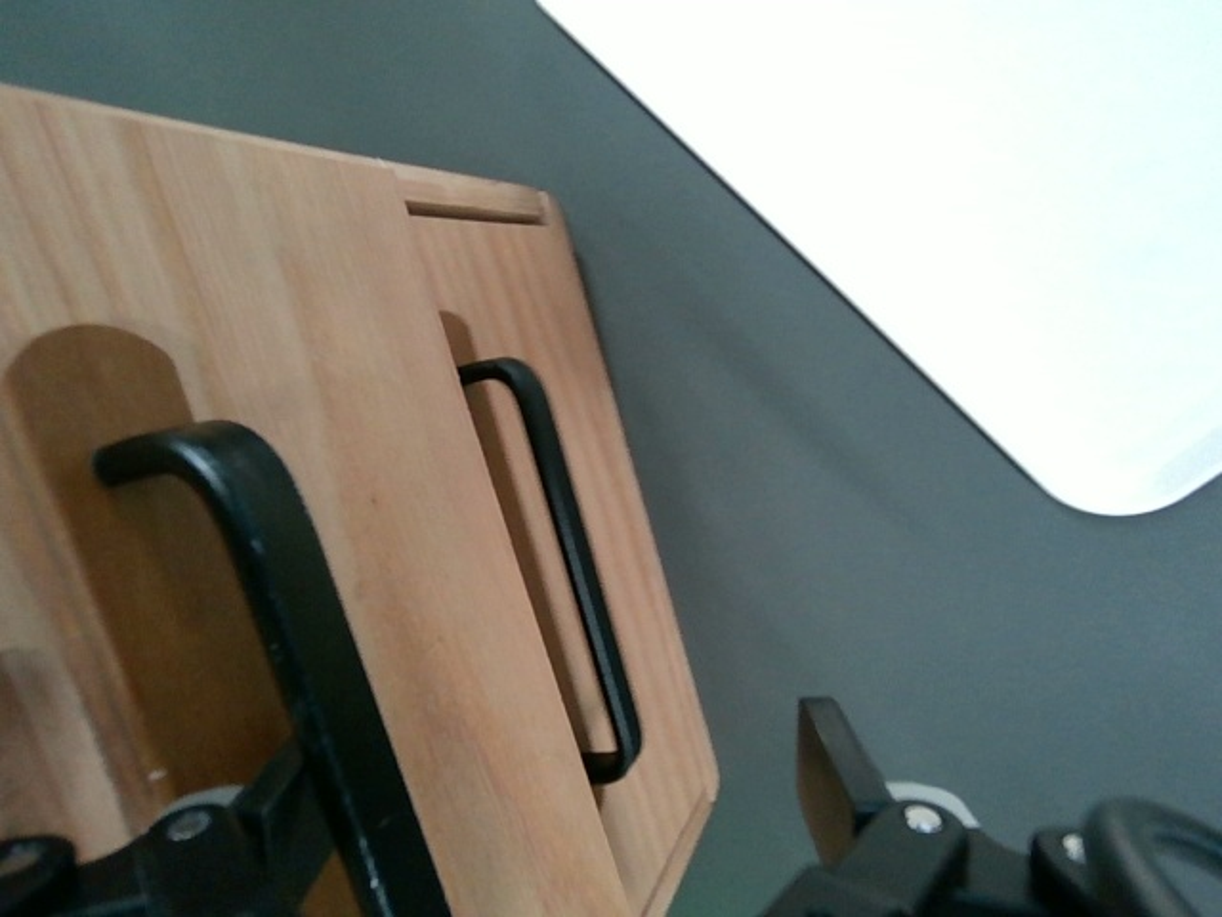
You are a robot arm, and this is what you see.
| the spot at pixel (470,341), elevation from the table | 108 mm |
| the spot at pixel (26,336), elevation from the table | 276 mm |
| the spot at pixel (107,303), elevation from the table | 260 mm |
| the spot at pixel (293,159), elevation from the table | 201 mm |
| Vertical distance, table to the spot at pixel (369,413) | 205 mm |
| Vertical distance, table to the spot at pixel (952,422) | 0 mm |
